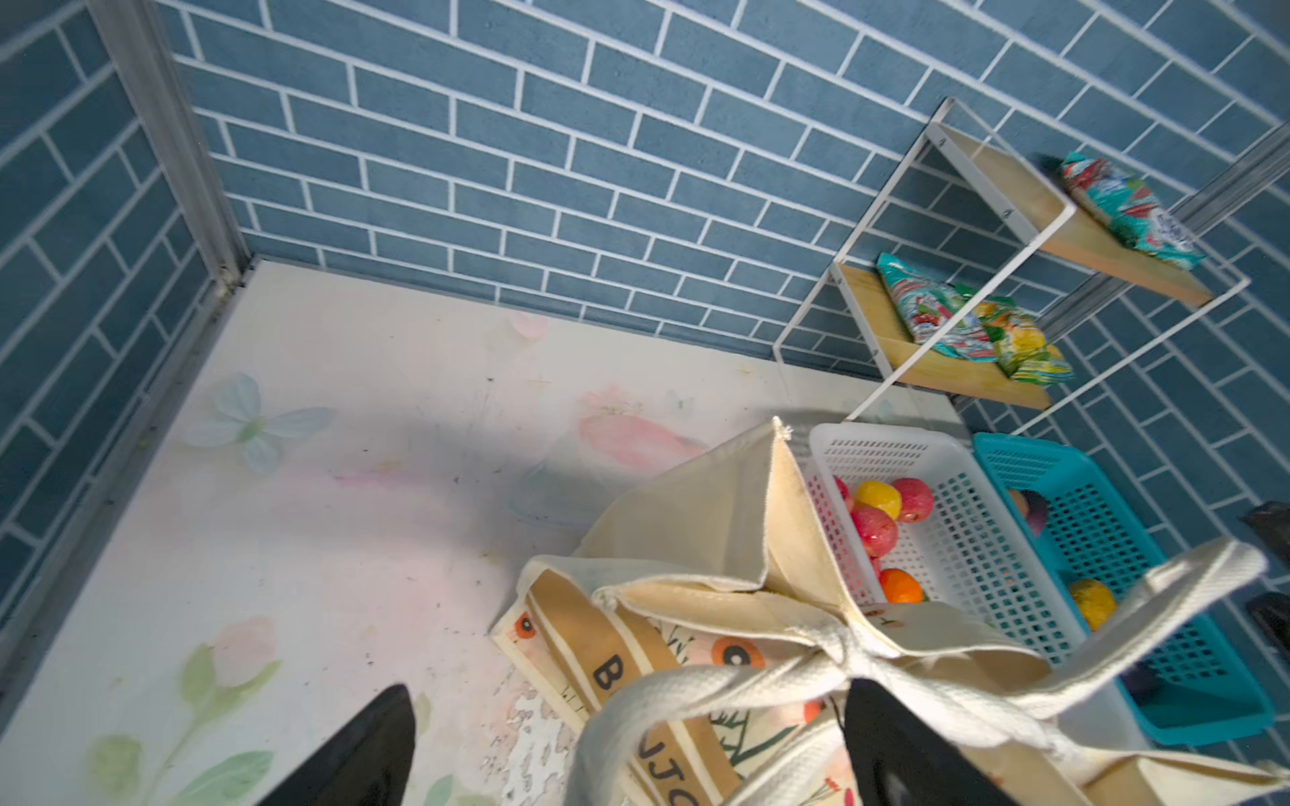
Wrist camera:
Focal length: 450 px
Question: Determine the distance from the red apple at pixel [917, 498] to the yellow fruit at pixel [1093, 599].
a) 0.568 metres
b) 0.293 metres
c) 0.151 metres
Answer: b)

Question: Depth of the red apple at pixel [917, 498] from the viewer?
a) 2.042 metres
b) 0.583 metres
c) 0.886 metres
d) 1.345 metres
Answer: b)

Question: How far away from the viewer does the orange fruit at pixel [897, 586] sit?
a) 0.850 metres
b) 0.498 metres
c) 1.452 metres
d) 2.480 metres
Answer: b)

